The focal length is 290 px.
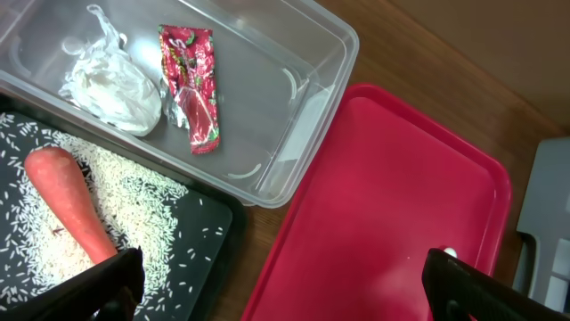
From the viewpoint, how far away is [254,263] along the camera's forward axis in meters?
0.321

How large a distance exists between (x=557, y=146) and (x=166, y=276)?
0.565 m

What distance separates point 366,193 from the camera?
367mm

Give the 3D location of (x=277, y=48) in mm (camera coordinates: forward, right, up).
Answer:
(346, -10, 135)

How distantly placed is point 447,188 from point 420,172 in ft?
0.160

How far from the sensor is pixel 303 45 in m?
0.322

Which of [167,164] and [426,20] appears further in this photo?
[426,20]

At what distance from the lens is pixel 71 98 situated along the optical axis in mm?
275

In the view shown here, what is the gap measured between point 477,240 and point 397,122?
0.675 ft

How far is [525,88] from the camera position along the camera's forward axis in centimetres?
44.7

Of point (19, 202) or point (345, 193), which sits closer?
point (19, 202)

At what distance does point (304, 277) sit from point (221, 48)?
0.281 m

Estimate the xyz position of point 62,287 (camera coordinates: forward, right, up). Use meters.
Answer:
(0.067, -0.052, -0.030)

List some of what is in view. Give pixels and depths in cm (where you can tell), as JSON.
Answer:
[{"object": "red snack wrapper", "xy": [192, 85], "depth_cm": 30.7}, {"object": "crumpled white tissue", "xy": [112, 85], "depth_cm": 26.0}, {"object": "black tray", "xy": [200, 226], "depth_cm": 30.8}, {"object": "red serving tray", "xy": [383, 196], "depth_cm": 37.3}, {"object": "orange carrot", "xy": [72, 201], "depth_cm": 25.4}, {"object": "clear tub", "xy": [303, 106]}]

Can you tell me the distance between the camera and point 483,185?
1.379 feet

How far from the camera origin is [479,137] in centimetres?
43.0

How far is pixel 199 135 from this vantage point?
30.7cm

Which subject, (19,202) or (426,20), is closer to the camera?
(19,202)
